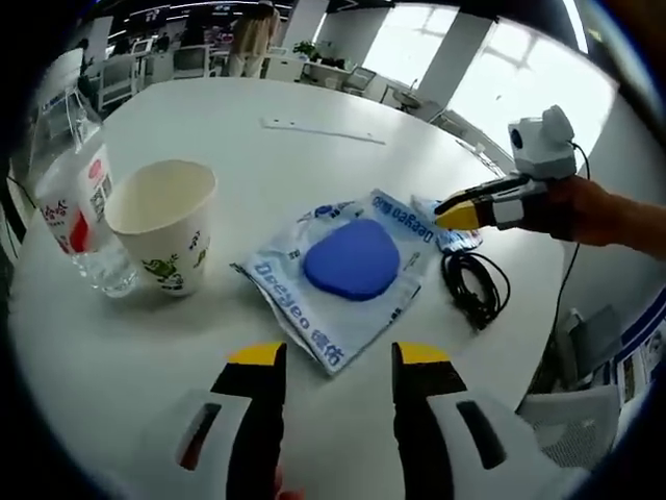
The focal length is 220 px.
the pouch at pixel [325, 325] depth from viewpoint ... 15 cm
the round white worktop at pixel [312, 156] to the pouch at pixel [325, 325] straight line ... 26 cm
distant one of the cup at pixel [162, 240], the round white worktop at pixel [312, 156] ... The round white worktop
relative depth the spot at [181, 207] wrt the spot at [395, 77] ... -262 cm
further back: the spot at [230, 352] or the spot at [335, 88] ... The spot at [335, 88]
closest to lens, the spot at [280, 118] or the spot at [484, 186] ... The spot at [484, 186]
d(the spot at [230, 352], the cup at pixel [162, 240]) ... 9 cm
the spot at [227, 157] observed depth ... 25 cm
